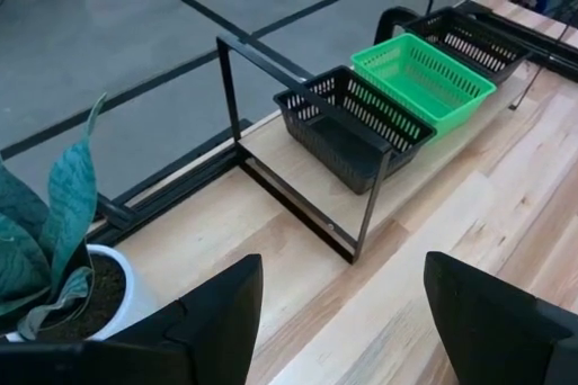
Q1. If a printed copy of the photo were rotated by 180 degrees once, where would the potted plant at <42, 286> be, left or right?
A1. Right

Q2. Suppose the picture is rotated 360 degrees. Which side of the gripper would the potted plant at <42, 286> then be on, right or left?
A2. Left

